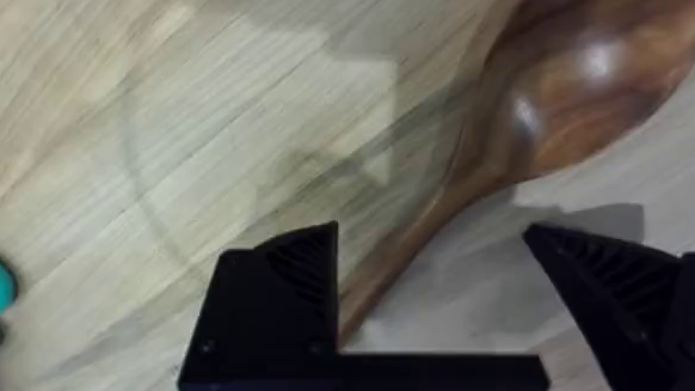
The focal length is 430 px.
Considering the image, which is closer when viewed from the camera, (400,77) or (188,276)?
(400,77)

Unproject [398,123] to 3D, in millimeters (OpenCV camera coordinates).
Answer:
(23, -32, 197)

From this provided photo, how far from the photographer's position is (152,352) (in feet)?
0.824

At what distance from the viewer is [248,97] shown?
0.653 ft

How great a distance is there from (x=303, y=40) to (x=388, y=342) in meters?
0.159

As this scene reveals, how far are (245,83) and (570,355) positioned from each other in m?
0.213

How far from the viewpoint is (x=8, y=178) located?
223 millimetres

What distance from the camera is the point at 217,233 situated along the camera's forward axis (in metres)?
0.223

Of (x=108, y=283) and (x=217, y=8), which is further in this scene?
(x=108, y=283)

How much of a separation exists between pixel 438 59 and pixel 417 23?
0.017 metres

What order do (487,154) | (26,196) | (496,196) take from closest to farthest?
(487,154) < (496,196) < (26,196)

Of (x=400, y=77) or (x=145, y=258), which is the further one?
(x=145, y=258)

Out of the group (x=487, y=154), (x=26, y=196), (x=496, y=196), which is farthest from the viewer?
(x=26, y=196)

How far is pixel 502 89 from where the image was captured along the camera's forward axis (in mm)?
169

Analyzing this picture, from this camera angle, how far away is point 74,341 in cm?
25.4

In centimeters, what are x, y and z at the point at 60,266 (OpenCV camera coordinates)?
(-15.9, 3.9, 23.7)

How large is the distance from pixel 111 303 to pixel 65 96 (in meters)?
0.114

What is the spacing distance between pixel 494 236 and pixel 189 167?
15.2 cm

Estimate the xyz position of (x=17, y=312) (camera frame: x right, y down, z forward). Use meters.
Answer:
(-0.194, 0.069, 0.251)

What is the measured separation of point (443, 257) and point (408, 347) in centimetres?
5.6

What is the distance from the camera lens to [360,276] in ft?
0.722

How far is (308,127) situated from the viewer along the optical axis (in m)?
0.201

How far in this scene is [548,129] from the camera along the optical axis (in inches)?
6.71
